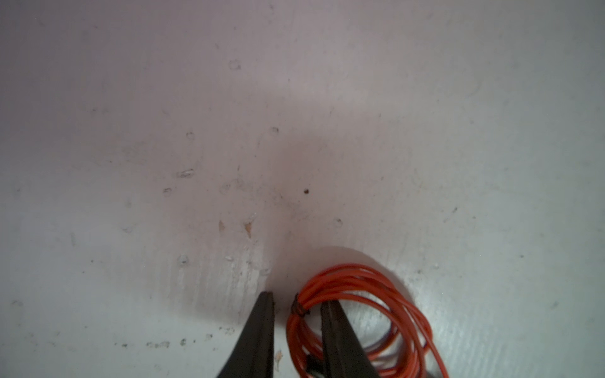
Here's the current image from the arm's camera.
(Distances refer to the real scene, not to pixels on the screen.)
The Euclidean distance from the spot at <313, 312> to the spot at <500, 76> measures 12.1 cm.
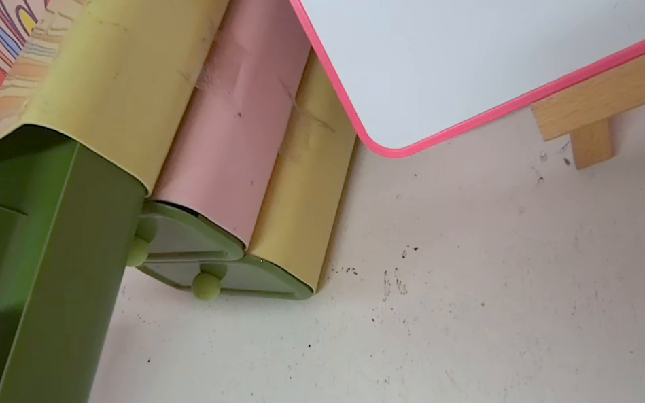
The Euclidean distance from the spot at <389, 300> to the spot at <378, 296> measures 1.0 cm.
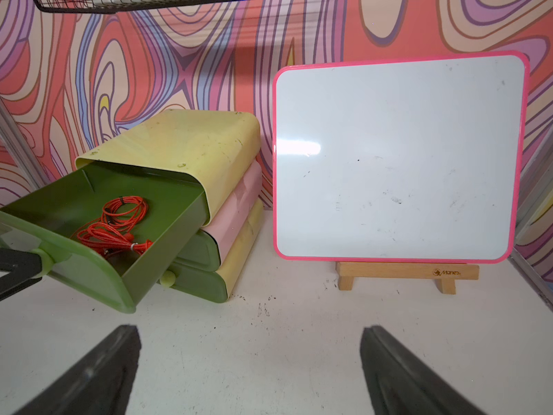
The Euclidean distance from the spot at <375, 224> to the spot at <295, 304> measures 17.2 cm.
